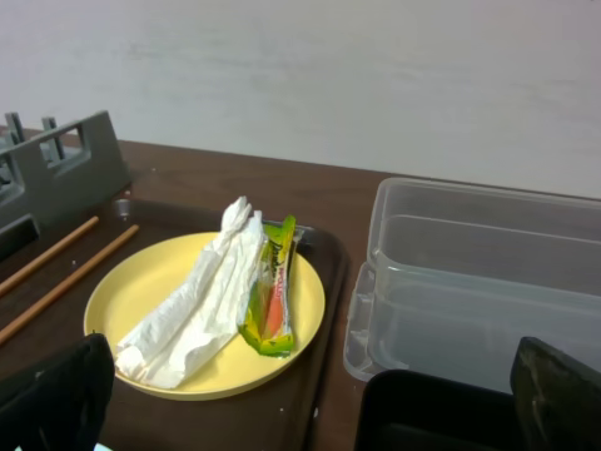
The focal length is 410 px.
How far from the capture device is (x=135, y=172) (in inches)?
22.65

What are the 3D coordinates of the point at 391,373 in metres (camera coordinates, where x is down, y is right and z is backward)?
(0.088, 0.054, -0.241)

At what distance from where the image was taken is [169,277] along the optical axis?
1.203 ft

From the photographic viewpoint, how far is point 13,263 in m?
0.376

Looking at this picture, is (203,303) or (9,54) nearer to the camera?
(203,303)

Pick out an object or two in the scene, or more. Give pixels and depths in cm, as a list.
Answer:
- plate (149, 307): 33.6 cm

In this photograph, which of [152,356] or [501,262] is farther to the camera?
[501,262]

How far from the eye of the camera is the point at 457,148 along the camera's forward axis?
568 millimetres

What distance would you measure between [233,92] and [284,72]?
0.280ft

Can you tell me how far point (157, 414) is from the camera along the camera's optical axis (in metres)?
0.258

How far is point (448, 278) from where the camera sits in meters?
0.231

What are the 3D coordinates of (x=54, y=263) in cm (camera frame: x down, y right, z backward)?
(3.6, -23.2, -38.4)

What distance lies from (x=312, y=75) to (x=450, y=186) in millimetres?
314

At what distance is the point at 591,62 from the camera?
1.583ft

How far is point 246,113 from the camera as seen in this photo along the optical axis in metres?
0.615

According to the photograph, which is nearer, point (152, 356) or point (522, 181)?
point (152, 356)

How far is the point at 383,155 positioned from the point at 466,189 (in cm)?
27.9

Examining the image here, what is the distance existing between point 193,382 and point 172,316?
0.215 ft
